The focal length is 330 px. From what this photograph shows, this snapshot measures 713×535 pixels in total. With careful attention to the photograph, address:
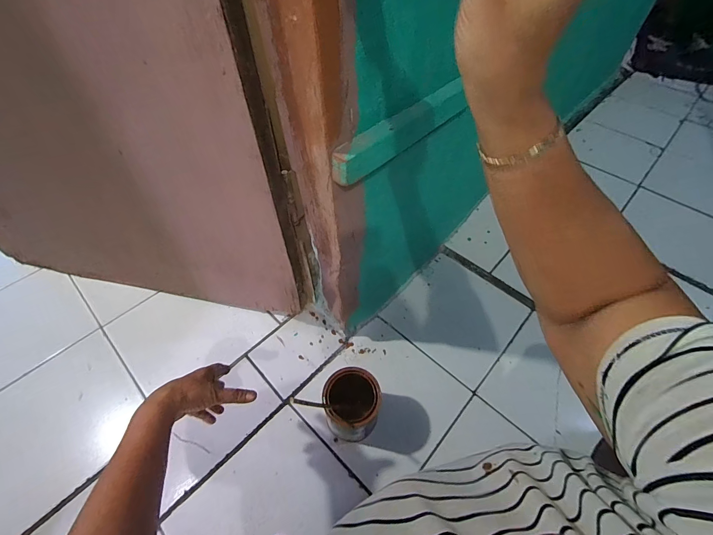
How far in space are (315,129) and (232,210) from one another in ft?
0.810

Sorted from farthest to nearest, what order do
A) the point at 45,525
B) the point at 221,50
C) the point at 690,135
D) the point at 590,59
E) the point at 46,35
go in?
the point at 590,59 → the point at 690,135 → the point at 45,525 → the point at 46,35 → the point at 221,50

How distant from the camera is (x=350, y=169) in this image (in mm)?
411

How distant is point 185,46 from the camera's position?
1.174 feet

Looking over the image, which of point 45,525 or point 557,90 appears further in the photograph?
point 557,90

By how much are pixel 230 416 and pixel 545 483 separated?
1.932ft

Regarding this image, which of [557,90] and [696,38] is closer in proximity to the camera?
[557,90]

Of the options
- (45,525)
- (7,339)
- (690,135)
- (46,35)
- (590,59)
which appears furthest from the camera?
(590,59)

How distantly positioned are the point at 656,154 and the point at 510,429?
3.948ft

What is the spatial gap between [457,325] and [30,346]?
45.69 inches

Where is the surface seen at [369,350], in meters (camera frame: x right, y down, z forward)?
(0.033, 0.203, 0.806)

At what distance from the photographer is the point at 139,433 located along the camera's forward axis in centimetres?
37.7

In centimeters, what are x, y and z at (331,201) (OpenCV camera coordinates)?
(-3.6, -9.6, 47.3)

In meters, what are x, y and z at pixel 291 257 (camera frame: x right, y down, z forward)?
(-0.130, -0.021, 0.659)

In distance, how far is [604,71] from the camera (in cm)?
157.1

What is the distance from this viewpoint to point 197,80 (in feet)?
1.263

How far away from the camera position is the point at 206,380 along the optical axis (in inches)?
18.14

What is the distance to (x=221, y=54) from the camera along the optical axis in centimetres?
35.2

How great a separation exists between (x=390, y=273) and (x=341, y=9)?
22.88 inches

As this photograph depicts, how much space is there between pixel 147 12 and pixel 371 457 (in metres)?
0.770

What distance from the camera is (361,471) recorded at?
25.68 inches

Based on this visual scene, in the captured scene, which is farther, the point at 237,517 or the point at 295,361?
the point at 295,361

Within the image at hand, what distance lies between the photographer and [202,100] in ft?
1.330
